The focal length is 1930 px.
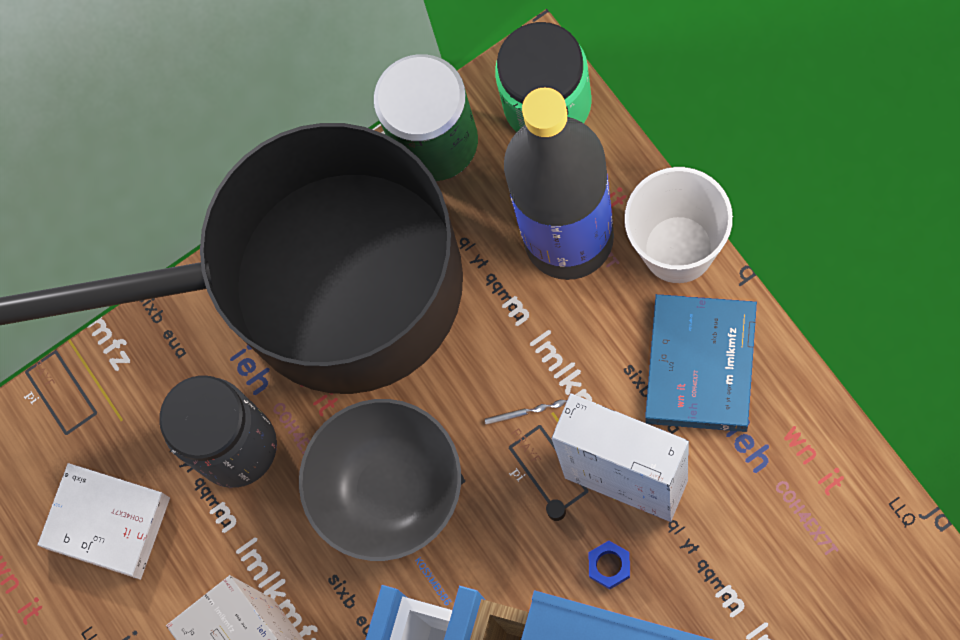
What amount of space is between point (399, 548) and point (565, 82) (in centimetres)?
39.6

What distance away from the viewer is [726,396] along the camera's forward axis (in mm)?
1545

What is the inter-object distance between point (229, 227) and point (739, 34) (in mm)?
1160

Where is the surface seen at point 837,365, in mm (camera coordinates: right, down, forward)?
(451, 57, 2436)

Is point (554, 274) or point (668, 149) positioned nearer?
point (554, 274)

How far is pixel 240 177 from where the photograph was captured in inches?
61.29

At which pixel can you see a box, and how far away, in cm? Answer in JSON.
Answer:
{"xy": [621, 457], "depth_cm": 139.1}

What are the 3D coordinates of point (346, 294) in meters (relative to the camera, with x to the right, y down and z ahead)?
(-0.112, -0.021, 1.620)

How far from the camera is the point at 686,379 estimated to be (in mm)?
1551

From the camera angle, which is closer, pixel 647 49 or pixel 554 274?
pixel 554 274

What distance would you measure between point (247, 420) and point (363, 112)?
1094mm

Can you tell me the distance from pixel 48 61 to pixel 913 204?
1131 mm

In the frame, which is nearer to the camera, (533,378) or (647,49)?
(533,378)

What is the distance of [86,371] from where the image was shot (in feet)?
5.350

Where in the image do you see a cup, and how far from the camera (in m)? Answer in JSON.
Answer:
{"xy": [678, 222], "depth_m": 1.607}

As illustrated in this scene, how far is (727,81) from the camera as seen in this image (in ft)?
8.353

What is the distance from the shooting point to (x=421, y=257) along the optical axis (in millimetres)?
1622

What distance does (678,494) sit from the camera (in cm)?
150.8

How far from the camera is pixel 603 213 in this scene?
149.9 cm
